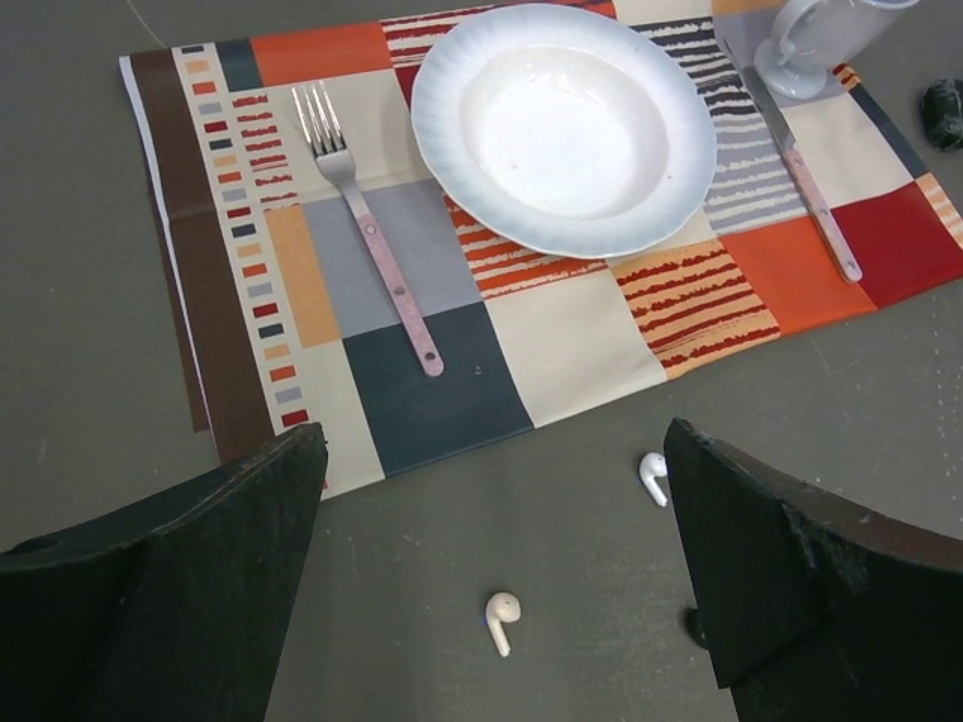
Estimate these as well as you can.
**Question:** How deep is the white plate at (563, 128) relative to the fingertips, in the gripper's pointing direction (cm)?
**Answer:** 31.9 cm

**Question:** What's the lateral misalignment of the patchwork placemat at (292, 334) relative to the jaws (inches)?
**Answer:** Left by 4.8 in

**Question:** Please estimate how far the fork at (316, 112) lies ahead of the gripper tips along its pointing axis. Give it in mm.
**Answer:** 309 mm

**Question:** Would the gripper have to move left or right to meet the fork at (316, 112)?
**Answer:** Left

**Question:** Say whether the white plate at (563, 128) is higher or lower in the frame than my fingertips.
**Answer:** Higher

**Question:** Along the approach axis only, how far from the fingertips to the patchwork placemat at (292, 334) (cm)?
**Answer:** 15.7 cm

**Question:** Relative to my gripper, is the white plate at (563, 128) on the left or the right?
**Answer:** Right

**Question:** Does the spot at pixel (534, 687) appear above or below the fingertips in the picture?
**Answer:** Below

